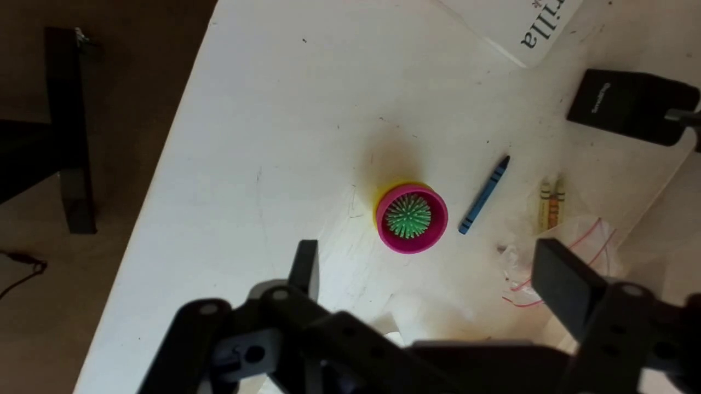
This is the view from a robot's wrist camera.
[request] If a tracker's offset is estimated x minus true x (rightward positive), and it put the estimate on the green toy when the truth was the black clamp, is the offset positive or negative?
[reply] negative
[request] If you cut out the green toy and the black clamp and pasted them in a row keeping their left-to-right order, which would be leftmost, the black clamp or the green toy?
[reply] the green toy
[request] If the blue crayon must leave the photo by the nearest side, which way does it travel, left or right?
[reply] right
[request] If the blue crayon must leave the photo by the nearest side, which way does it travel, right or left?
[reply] right
